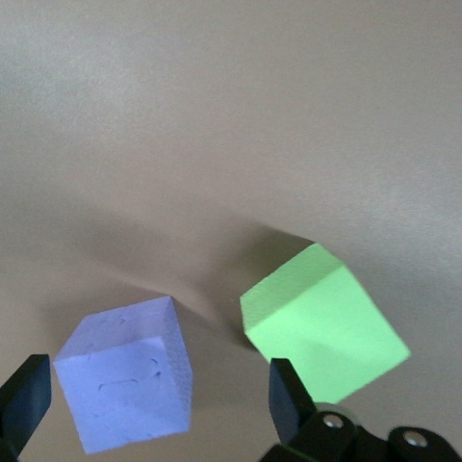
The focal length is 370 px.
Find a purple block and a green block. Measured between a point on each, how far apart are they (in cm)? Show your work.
Purple block: at (121, 366), depth ≈ 19.6 cm
Green block: at (310, 315), depth ≈ 18.4 cm
Offset in the image plane ≈ 10.0 cm
Depth offset = 19.6 - 18.4 = 1.2 cm
Straight-line distance = √(offset in the image plane² + depth offset²) = √(10.0² + 1.2²) = 10.1 cm
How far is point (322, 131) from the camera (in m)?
0.223
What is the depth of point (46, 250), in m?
0.247
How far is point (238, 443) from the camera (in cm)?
26.8
